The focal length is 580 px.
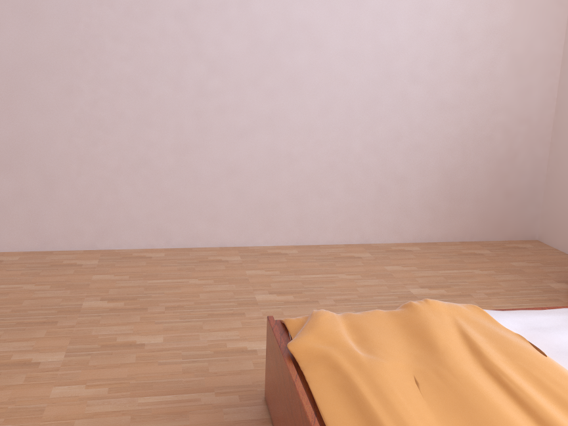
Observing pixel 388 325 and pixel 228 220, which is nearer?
pixel 388 325

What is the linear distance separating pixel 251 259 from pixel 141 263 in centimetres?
63

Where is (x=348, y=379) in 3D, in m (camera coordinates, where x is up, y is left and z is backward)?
(-0.42, -0.16, -1.50)

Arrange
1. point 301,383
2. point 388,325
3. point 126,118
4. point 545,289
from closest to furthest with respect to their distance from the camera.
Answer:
point 301,383, point 388,325, point 545,289, point 126,118

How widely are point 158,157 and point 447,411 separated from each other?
2.50 metres

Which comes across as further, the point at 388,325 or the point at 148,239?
the point at 148,239

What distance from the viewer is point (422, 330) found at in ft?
5.81

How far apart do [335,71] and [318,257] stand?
1.14 meters

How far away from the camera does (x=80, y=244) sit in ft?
11.5

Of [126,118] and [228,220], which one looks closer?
[126,118]

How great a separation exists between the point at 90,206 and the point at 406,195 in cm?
199

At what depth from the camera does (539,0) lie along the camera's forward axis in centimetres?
368

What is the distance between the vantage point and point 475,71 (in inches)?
146

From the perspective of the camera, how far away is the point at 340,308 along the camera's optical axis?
2783 millimetres

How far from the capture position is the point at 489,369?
1.55 metres

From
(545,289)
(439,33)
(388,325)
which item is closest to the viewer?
(388,325)

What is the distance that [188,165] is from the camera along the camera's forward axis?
11.5 ft

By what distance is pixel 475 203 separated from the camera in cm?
394

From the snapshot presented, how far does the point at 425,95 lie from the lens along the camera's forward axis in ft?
12.1

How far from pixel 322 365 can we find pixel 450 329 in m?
0.46

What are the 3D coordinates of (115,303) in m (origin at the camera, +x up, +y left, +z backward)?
(-0.43, 0.79, -2.74)

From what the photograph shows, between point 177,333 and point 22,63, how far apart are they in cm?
182

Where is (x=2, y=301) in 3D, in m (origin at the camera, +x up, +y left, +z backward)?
(-0.41, 1.31, -2.71)
